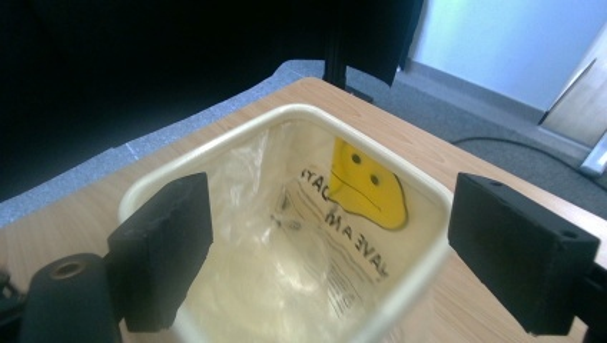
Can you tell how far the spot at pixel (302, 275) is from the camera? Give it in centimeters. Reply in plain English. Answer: The camera sees the spot at pixel (302, 275) at a depth of 26.3 cm.
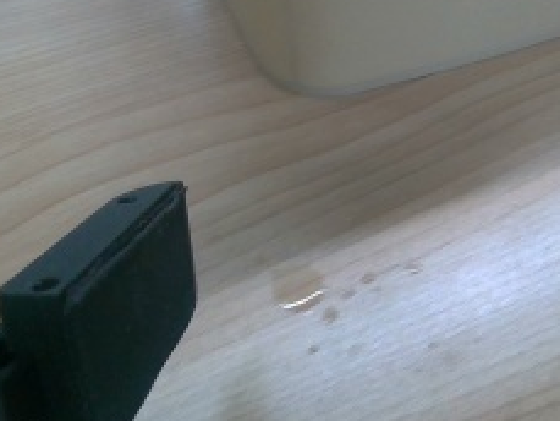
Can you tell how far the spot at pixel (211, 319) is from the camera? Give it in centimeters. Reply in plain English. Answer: The camera sees the spot at pixel (211, 319) at a depth of 14.5 cm.
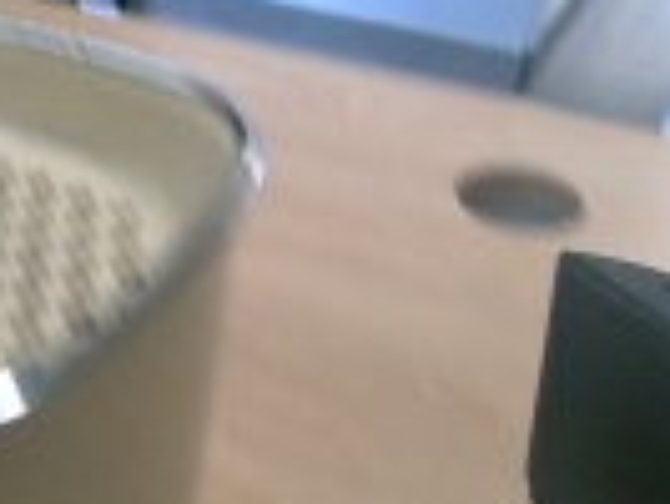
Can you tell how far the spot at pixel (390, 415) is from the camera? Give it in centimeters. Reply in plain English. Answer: The camera sees the spot at pixel (390, 415) at a depth of 36.3 cm.
